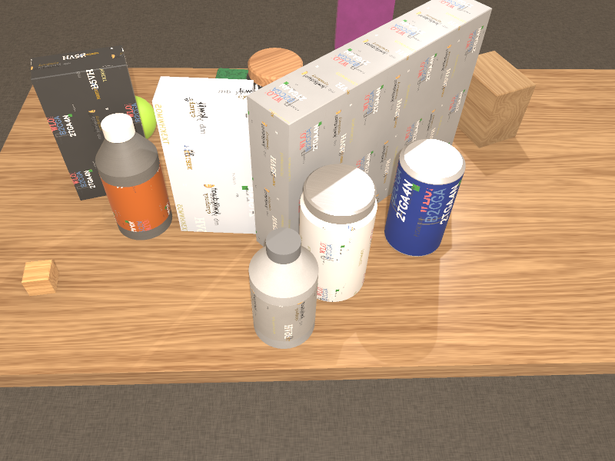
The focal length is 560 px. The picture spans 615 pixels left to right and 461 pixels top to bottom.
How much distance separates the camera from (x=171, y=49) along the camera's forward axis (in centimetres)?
212.4

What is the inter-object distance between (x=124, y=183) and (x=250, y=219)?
0.459 feet

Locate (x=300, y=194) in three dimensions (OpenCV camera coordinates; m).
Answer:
(-0.006, -0.035, 0.536)

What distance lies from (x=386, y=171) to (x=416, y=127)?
0.060 m

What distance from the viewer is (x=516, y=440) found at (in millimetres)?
1186

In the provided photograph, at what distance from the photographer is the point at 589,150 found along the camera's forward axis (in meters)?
0.753

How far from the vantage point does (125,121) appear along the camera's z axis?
545 millimetres

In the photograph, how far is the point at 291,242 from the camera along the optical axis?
0.468m

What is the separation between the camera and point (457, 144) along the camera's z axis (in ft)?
2.477

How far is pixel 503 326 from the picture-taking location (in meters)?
0.571

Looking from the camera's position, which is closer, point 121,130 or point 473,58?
point 121,130

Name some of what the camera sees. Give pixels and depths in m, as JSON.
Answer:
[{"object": "block", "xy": [40, 277], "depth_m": 0.563}, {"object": "bottle", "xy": [133, 180], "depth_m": 0.562}, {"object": "jar", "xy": [338, 227], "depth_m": 0.491}, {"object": "box", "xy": [363, 105], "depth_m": 0.523}]

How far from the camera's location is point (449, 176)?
1.761ft

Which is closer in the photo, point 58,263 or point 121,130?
point 121,130

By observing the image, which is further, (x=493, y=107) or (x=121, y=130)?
(x=493, y=107)

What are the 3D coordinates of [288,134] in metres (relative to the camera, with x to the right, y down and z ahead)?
(-0.016, -0.081, 0.465)

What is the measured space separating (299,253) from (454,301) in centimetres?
20.8

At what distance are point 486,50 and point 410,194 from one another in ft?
6.094
